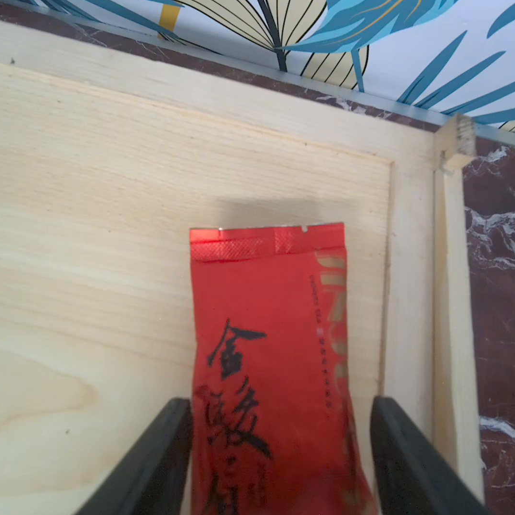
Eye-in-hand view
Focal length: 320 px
lateral/vertical alignment correction for the red tea bag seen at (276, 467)
Give it in inches.
=> 0.1 in left and 0.2 in down should do it.
If I'm looking through this camera, how far away is the red tea bag, in inches?
=> Roughly 3.5 in.
